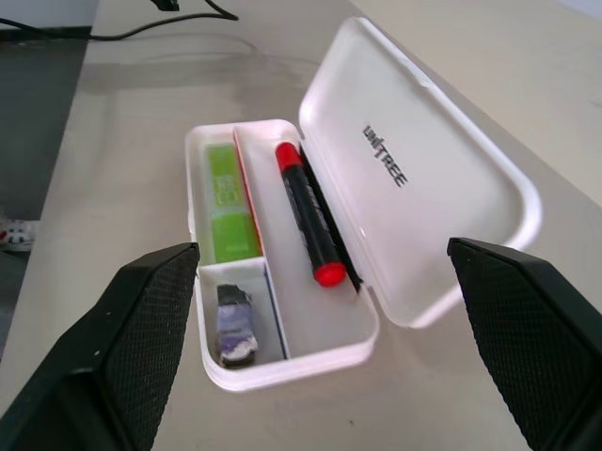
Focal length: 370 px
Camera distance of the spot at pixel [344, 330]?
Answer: 196 millimetres.
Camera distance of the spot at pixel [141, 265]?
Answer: 76 millimetres.
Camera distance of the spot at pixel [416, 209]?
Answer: 186 millimetres.
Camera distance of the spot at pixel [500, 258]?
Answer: 80 millimetres.
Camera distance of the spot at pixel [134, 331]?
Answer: 63 millimetres.
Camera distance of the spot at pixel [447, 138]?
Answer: 172 millimetres.
